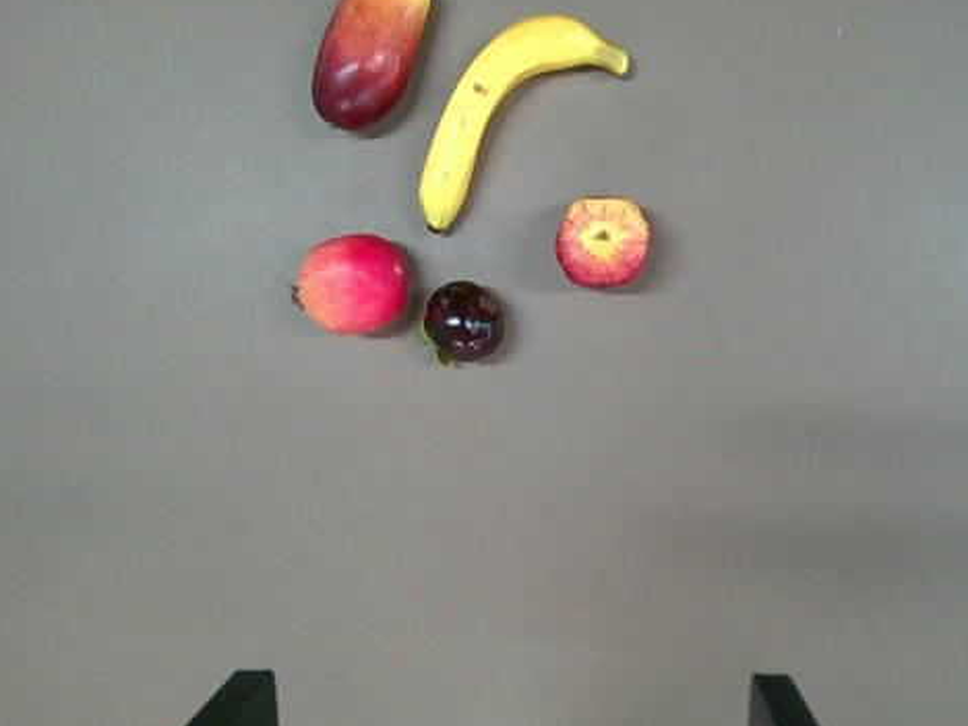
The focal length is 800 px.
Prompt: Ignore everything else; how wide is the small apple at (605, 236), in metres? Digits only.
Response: 0.065

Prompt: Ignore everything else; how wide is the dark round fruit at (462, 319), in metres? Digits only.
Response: 0.058

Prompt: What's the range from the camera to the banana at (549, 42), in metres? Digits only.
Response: 0.576

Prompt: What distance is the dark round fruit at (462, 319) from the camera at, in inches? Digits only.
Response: 23.0

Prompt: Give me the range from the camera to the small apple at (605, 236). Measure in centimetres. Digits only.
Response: 56.0

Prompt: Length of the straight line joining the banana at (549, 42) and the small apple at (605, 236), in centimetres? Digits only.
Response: 15.1

